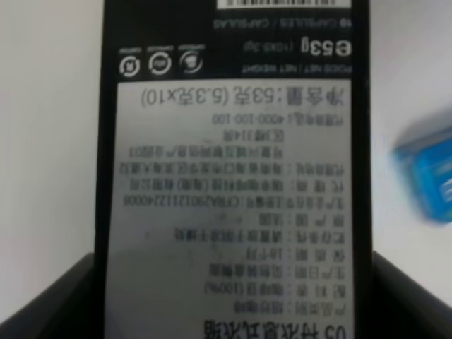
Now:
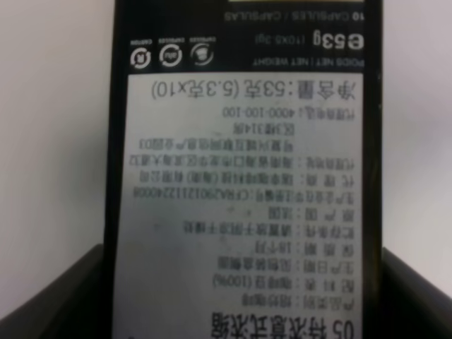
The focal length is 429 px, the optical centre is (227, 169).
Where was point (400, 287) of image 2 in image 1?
on the gripper
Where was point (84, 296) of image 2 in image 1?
on the gripper
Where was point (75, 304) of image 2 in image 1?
on the gripper
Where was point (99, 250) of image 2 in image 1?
on the gripper
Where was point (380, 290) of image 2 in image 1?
on the gripper
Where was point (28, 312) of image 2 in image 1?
on the gripper
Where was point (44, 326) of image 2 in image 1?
on the gripper
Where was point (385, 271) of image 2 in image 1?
on the gripper
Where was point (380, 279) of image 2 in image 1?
on the gripper
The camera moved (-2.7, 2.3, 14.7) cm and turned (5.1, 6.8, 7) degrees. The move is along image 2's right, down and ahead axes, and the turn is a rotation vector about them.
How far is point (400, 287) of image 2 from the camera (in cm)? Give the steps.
In image 1: it moves with the camera, so can't triangulate
Estimated depth ≈ 9.7 cm
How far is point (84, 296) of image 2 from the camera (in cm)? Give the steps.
In image 1: it moves with the camera, so can't triangulate
Estimated depth ≈ 9.7 cm
